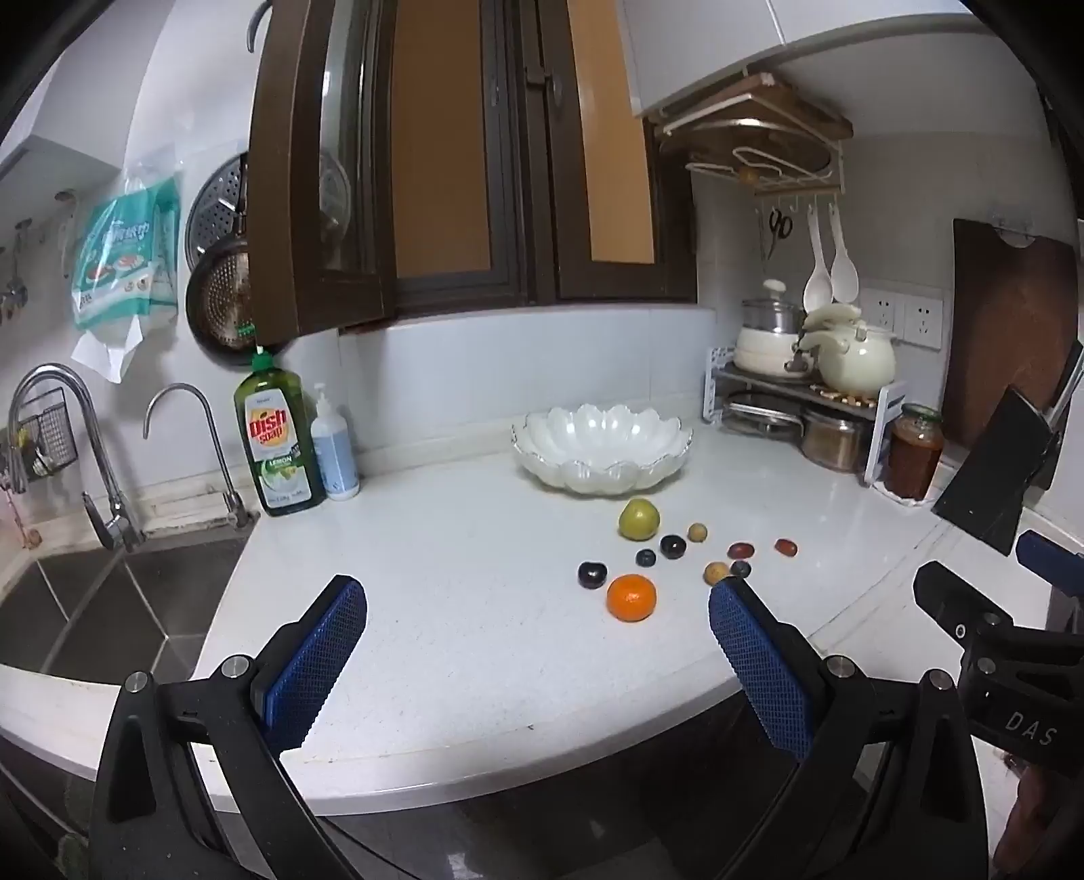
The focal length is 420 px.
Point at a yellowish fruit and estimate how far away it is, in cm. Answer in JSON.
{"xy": [637, 524], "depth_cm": 45.1}
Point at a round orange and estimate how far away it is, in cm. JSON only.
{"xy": [630, 597], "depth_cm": 34.0}
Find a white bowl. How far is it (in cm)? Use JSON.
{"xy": [589, 450], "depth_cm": 71.2}
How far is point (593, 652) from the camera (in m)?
0.316
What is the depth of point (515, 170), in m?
0.695
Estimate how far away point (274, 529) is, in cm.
51.7
